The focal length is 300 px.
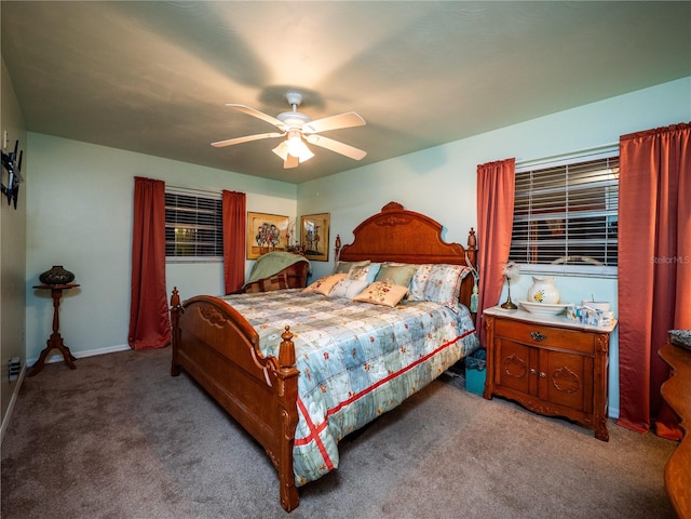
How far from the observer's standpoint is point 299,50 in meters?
1.83

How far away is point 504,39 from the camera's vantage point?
1.76 m

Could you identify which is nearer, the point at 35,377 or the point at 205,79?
the point at 205,79

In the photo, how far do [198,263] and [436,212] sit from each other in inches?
133

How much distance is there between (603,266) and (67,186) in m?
5.43

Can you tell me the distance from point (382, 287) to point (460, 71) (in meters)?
1.88

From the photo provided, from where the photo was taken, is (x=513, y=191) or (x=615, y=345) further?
(x=513, y=191)

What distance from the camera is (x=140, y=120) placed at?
2.87 metres

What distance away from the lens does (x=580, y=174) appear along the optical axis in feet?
8.63

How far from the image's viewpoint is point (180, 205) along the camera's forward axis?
13.9 ft

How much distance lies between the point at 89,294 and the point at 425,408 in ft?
13.0

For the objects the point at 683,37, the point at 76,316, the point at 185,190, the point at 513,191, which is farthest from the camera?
the point at 185,190

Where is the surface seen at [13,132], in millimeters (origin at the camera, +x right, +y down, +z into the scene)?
(-2672, -1021, 2420)

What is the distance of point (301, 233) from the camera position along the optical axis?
17.6 feet

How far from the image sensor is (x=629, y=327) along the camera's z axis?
2244 mm

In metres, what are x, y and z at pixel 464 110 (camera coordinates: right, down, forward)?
(1.04, -1.30, 2.63)

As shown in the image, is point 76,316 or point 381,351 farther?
point 76,316

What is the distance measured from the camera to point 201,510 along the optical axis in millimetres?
1494

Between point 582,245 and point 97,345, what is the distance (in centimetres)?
528

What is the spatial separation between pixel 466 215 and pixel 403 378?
1940 millimetres

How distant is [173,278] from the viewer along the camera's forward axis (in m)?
4.16

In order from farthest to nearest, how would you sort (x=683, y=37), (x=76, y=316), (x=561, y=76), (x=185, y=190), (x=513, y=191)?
(x=185, y=190) > (x=76, y=316) > (x=513, y=191) > (x=561, y=76) > (x=683, y=37)

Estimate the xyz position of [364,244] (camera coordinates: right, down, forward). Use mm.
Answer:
(261, -202, 4160)
